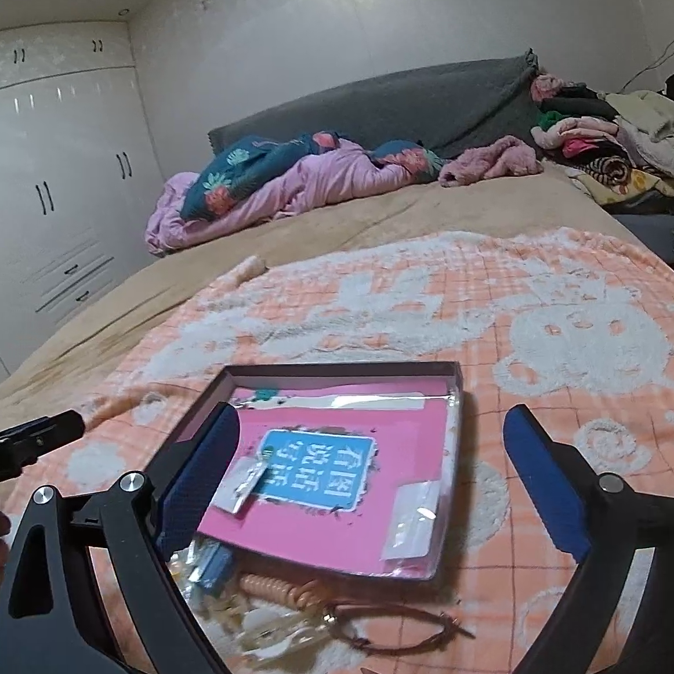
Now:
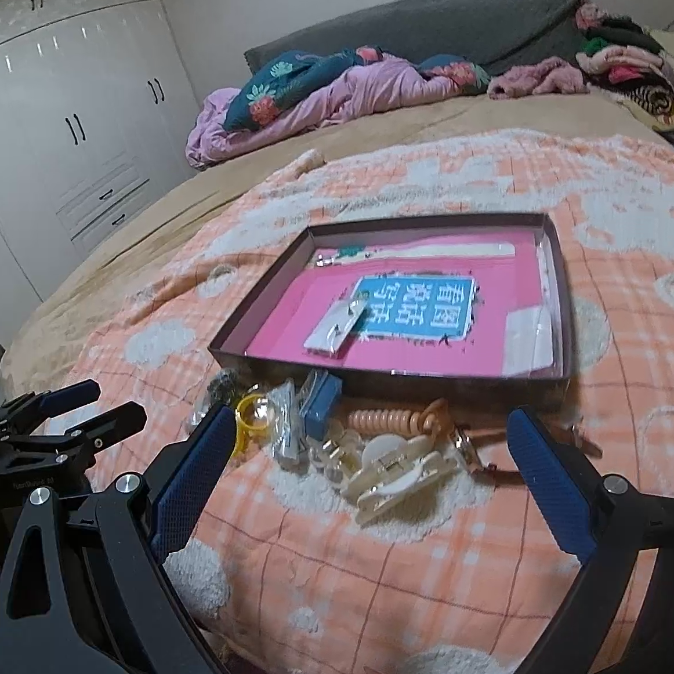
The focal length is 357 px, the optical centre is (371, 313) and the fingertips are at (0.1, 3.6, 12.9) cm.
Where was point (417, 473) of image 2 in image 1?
[287, 643]
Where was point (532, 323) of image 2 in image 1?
[417, 505]
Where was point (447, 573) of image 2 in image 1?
out of view
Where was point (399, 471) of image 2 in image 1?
[273, 640]
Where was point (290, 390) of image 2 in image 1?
[193, 547]
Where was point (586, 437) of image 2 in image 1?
[459, 622]
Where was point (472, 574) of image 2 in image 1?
out of view
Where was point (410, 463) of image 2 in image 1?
[284, 633]
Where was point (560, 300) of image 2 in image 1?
[454, 473]
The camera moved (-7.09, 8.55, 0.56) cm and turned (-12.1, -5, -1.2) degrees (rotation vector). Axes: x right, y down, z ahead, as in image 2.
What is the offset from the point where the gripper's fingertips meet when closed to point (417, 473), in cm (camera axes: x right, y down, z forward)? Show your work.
Match in image 1: (287, 643)
Lens distortion: too large to triangulate
Depth: about 19.2 cm
Right of the camera: about 2.7 cm
Down from the camera: about 9.3 cm
Offset = (right, down, depth) - fingertips = (2.7, 9.3, 19.2) - (0.1, 3.6, 12.9) = (2.6, 5.7, 6.3) cm
Is that point where the fingertips would close? no
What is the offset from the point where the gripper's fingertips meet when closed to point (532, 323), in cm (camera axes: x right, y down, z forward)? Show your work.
Match in image 1: (417, 505)
Lens distortion: too large to triangulate
Depth: about 26.2 cm
Right of the camera: about 12.7 cm
Down from the camera: about 0.9 cm
Offset = (right, down, depth) - fingertips = (12.7, 0.9, 26.2) - (0.1, 3.6, 12.9) = (12.6, -2.7, 13.3) cm
Is that point where the fingertips would close? no
